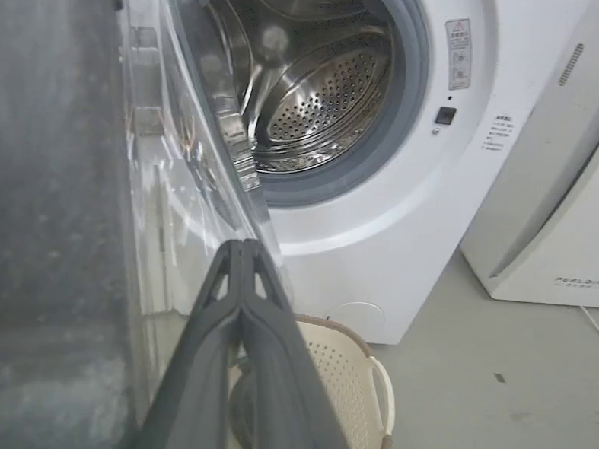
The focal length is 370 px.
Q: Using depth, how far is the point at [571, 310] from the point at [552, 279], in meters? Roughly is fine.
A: 0.15 meters
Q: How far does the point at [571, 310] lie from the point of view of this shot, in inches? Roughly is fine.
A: 40 inches
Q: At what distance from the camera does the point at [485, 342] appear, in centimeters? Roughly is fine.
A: 87 centimeters
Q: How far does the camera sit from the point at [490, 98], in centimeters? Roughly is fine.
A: 48 centimeters
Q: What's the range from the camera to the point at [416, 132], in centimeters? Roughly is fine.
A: 52 centimeters
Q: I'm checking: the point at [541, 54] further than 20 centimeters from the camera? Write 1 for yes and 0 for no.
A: 1
